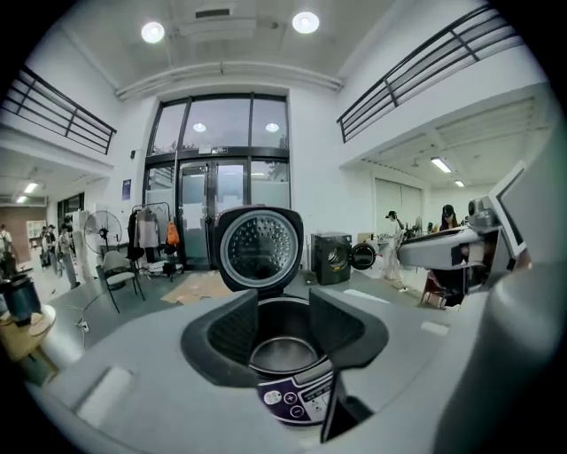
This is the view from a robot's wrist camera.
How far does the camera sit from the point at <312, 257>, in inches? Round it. 98 in
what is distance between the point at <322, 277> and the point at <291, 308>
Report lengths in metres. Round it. 1.95 m
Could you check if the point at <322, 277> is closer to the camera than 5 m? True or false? true
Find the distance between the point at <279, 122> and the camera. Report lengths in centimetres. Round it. 285 cm
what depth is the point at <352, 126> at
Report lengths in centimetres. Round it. 247 cm
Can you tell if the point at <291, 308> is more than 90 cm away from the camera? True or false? false
